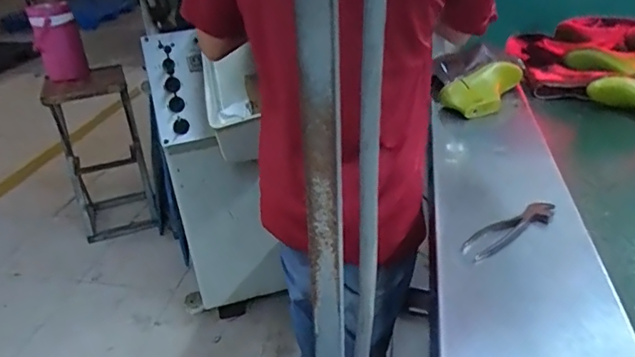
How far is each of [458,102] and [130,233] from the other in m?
1.604

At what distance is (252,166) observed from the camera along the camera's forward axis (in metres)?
1.328

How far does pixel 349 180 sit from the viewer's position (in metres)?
0.482

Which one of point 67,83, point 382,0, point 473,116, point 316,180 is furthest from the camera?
point 67,83

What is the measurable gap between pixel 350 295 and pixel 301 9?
29.5 centimetres

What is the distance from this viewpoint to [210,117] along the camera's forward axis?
3.726 feet

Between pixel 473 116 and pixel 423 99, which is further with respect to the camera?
pixel 473 116

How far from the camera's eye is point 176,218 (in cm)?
156.1

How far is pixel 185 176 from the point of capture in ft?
4.586

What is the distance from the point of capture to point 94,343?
5.599 feet

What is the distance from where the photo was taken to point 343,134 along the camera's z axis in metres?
0.444

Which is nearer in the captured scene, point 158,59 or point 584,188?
point 584,188

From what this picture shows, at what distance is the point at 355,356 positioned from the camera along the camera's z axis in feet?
1.805

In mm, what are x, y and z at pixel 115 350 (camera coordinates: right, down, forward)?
(-696, 593, 1700)

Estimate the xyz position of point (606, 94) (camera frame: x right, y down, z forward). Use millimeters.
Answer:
(690, -200, 1177)

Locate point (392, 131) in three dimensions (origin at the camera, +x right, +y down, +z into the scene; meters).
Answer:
(0.117, -0.074, 0.772)

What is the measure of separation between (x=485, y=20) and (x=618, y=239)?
15.84 inches

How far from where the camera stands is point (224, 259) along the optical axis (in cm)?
161.7

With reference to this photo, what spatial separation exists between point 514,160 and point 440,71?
1.302ft

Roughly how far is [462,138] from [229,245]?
840mm

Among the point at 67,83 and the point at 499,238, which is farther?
the point at 67,83

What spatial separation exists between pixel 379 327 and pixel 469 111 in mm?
537

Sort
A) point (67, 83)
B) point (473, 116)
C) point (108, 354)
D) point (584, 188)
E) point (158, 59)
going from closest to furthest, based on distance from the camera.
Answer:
point (584, 188) < point (473, 116) < point (158, 59) < point (108, 354) < point (67, 83)
